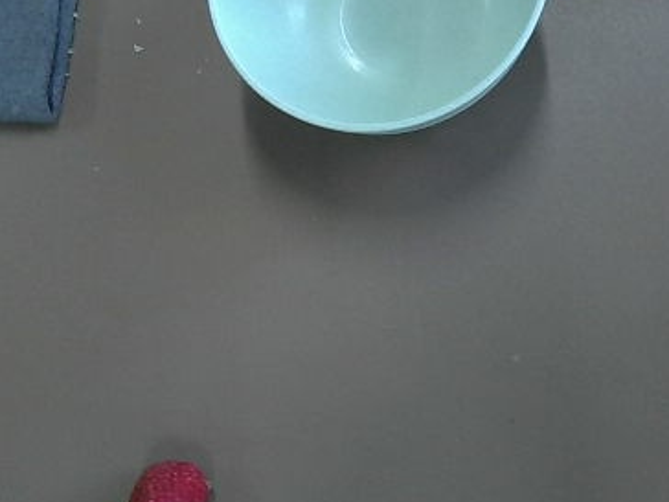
Compared with pixel 625,322, is pixel 22,453 farther from the camera? Yes or no?
=> yes
At what distance from the camera does pixel 267,353 appear?
=> 37.3 cm
From the camera's point of view, is pixel 89,363 more than 73 cm away? Yes or no?
=> no
Report the depth value at pixel 153,381.
=> 38.6 cm
Checking: how far is pixel 22,45 from my camera right now?
=> 40.8 cm
Please determine how far apart pixel 22,45 and pixel 22,453 are.
=> 18.5 cm
Is pixel 0,308 more than 30 cm from where the picture was taken? Yes or no?
=> yes
